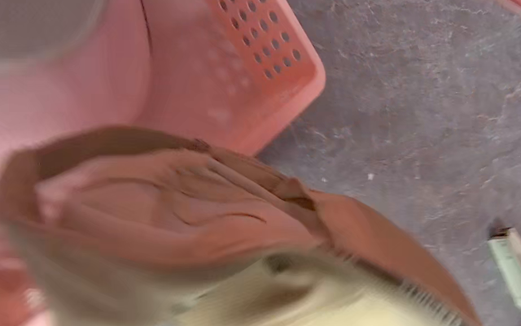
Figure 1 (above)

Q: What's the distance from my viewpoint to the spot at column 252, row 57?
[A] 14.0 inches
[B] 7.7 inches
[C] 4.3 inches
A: A
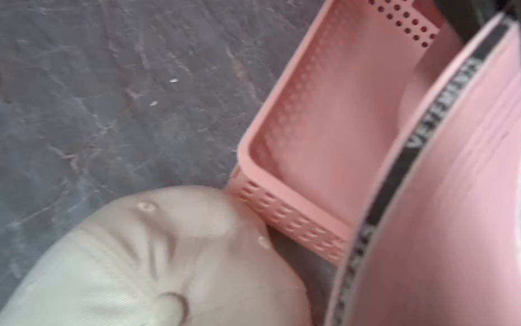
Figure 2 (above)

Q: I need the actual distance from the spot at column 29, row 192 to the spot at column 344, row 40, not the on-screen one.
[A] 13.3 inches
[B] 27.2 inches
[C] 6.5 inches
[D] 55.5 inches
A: A
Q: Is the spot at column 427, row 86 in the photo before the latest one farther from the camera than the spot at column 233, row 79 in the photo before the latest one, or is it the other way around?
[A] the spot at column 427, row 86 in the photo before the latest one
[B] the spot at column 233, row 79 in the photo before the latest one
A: A
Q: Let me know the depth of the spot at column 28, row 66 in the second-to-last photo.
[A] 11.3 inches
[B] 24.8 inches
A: A
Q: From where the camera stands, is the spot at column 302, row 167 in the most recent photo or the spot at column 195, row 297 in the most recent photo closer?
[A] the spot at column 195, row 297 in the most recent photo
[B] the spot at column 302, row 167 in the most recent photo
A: A
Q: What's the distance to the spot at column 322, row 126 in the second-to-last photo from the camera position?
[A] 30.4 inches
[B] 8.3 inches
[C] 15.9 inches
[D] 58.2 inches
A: C
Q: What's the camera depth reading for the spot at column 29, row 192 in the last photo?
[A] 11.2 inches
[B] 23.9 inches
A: A
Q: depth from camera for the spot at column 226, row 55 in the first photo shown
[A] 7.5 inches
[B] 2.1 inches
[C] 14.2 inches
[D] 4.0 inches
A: C
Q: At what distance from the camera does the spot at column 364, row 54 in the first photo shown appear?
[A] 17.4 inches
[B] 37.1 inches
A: A
